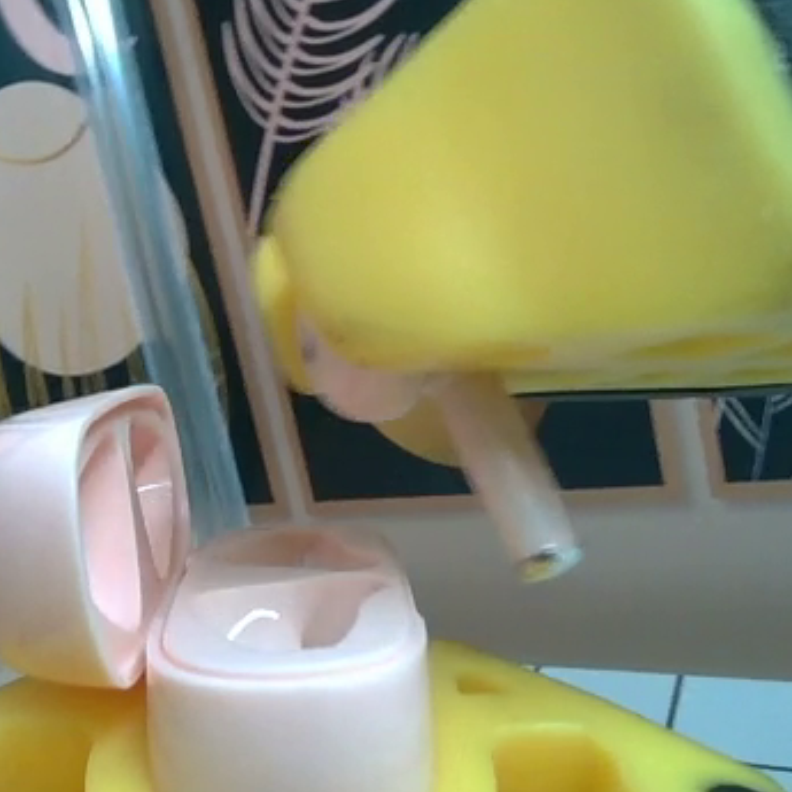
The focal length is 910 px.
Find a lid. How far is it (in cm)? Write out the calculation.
Position in the image: (58, 513)
Edges: (40, 409), (86, 685)
Apparent size = sqrt((86 - 40)^2 + (685 - 409)^2) = 280 px
True size ≈ 2.2 cm
Distance = focal length * true size / apparent size = 910 * 2.2 / 280 = 7.2 cm
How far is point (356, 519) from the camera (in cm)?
82.1
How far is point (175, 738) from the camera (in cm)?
6.1
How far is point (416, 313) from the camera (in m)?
0.066
